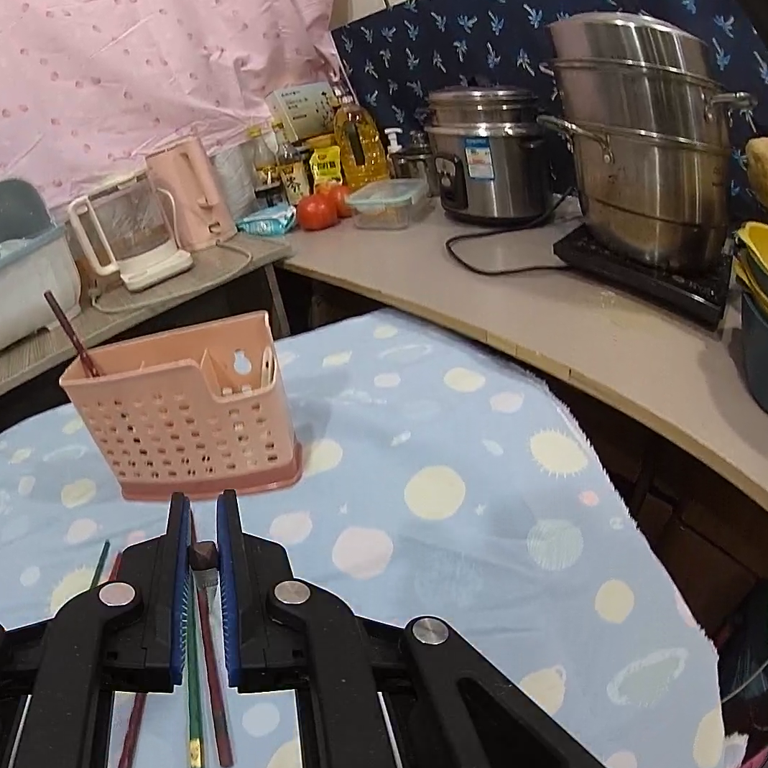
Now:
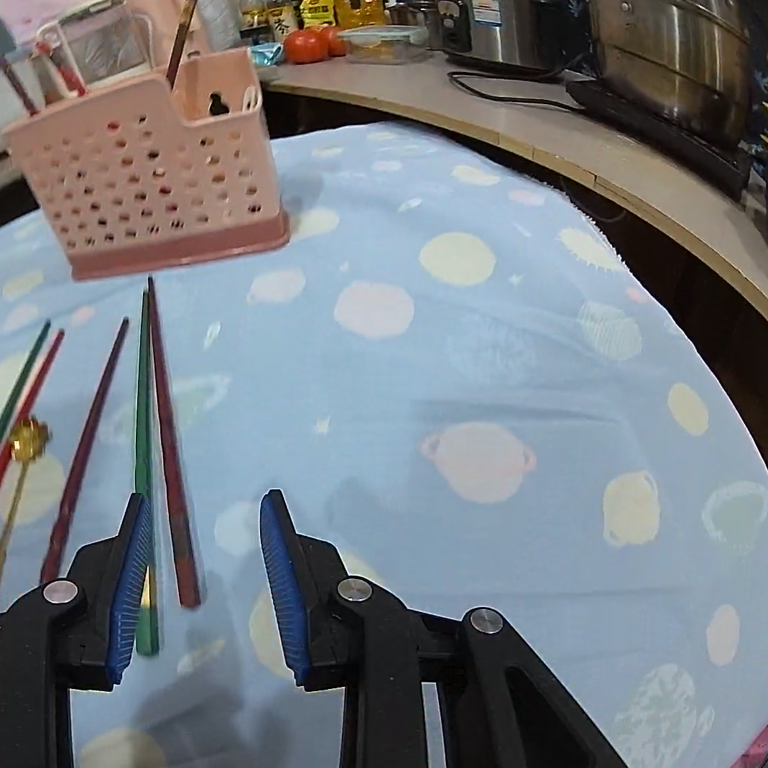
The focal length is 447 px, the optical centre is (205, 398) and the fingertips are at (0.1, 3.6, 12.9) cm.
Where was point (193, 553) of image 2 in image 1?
[228, 733]
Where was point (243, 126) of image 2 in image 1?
[263, 400]
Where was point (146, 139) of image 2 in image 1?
[184, 409]
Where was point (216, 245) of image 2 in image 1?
[242, 484]
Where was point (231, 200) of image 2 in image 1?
[254, 453]
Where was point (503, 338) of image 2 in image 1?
[459, 569]
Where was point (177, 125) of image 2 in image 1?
[210, 400]
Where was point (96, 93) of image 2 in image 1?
[142, 369]
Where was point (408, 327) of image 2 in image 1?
[386, 567]
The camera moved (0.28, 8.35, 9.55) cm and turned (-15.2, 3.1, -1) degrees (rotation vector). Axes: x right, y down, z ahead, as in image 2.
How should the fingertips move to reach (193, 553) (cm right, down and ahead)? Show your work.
Match in image 1: (228, 733)
Lens distortion: too large to triangulate
Estimated depth ≈ 17.6 cm
Right of the camera ≈ -0.5 cm
Down from the camera ≈ 6.4 cm
Offset = (right, down, depth) - fingertips = (-0.5, 6.4, 17.6) - (0.1, 3.6, 12.9) = (-0.6, 2.8, 4.7) cm
Between the fingers? no
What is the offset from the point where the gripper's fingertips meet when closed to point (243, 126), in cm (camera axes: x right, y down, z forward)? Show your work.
Match in image 1: (263, 400)
Lens distortion: too large to triangulate
Estimated depth ≈ 24.7 cm
Right of the camera ≈ 2.4 cm
Down from the camera ≈ -17.4 cm
Offset = (right, down, depth) - fingertips = (2.4, -17.4, 24.7) - (0.1, 3.6, 12.9) = (2.3, -21.0, 11.8) cm
Between the fingers? no
